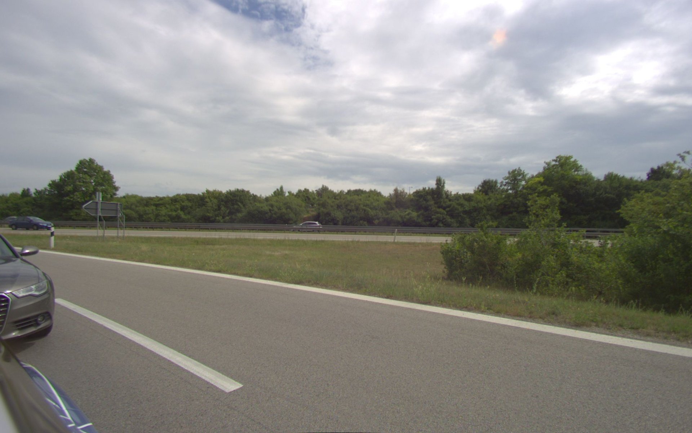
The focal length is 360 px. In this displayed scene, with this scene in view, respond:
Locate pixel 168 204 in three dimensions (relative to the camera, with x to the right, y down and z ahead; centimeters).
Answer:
(-3073, -192, 6423)

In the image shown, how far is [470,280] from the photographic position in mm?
13371

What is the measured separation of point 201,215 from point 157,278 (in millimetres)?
54503

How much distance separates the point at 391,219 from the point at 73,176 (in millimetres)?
56917

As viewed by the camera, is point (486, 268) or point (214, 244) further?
point (214, 244)

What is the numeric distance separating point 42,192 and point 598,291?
86137mm

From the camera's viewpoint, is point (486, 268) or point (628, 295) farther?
point (486, 268)

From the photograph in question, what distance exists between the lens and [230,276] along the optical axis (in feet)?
30.7

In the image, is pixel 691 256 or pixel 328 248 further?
pixel 328 248

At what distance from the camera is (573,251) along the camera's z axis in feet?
39.9

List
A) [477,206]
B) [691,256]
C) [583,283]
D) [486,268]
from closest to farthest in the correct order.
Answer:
[691,256], [583,283], [486,268], [477,206]

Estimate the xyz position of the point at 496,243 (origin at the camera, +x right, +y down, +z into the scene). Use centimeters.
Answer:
(592, 104, 1363)

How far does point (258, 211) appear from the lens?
2338 inches

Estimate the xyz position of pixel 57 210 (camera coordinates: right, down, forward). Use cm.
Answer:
(-5085, -77, 6466)

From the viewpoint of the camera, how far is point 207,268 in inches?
432

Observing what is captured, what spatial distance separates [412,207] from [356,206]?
9.61 metres

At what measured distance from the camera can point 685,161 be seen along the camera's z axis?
11.0 metres

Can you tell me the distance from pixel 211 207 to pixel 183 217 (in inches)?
205

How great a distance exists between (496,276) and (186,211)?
6035 centimetres

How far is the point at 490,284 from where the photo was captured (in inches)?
504

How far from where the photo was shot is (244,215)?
198 ft

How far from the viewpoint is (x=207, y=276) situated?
30.7ft

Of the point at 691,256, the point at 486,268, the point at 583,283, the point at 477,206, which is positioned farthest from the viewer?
the point at 477,206
